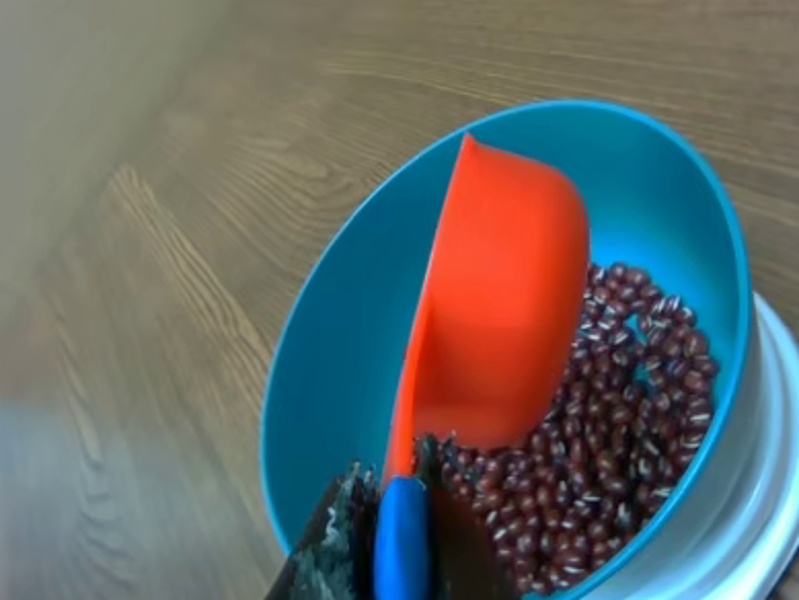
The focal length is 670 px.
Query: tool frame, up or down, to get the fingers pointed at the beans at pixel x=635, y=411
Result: In gripper coordinates, pointing straight at the beans at pixel x=635, y=411 requires the gripper to move down.
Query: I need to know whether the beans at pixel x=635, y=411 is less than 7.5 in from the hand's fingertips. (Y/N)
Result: Y
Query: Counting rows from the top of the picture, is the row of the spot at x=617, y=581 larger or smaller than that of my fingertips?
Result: The row number is larger for the spot at x=617, y=581.
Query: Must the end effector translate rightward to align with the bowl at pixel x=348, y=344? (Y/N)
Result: N
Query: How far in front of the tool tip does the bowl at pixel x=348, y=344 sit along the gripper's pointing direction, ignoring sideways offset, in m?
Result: Only counting the approach direction, the bowl at pixel x=348, y=344 is forward of the fingertip plane by 0.161 m.
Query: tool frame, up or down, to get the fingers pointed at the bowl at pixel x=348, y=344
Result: To aim directly at the bowl at pixel x=348, y=344, the end effector must shift, in its own frame, down.
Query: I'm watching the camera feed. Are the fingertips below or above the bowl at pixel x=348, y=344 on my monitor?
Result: The fingertips appear below the bowl at pixel x=348, y=344 in the shot.
